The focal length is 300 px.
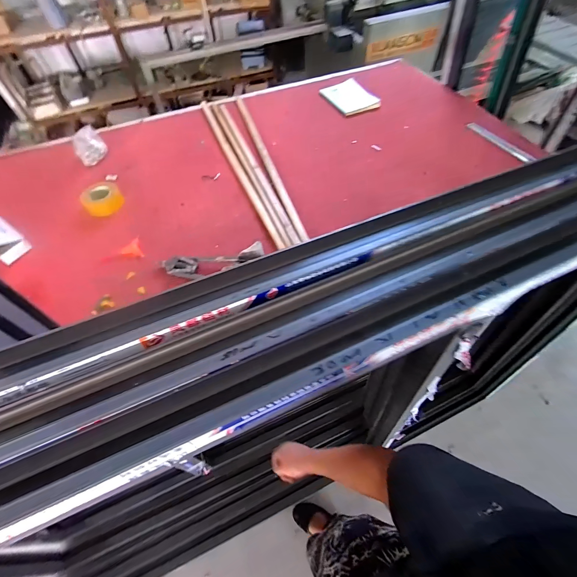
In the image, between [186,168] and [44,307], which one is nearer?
[44,307]

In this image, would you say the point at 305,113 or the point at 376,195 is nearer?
the point at 376,195

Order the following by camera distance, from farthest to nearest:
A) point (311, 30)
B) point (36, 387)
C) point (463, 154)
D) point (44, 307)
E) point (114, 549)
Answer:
1. point (311, 30)
2. point (114, 549)
3. point (463, 154)
4. point (44, 307)
5. point (36, 387)

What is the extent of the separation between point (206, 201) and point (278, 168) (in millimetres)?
392

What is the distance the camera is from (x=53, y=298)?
902 millimetres

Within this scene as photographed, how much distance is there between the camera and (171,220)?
1059mm

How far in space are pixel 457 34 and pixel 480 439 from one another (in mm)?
1779

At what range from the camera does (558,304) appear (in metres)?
0.98

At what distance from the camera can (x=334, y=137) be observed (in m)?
1.36

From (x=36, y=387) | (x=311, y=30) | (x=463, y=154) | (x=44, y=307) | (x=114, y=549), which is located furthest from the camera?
(x=311, y=30)

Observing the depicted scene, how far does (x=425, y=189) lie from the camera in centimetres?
95.6

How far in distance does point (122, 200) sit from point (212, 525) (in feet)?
4.57

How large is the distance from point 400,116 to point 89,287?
1.40 meters

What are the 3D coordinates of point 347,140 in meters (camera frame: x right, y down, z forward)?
(0.266, -0.666, 1.357)

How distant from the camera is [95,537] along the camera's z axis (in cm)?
118.2

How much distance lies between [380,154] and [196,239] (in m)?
0.80

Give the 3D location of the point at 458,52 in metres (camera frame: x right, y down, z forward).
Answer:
(0.766, -1.061, 1.358)

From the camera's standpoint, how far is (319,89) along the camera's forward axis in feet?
5.17

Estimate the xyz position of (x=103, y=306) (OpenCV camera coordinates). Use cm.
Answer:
(-54.4, 5.2, 88.6)

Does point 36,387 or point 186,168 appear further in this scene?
point 186,168

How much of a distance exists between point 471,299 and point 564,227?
0.667ft

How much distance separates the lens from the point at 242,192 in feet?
3.72

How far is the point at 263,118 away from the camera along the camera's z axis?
1429 mm
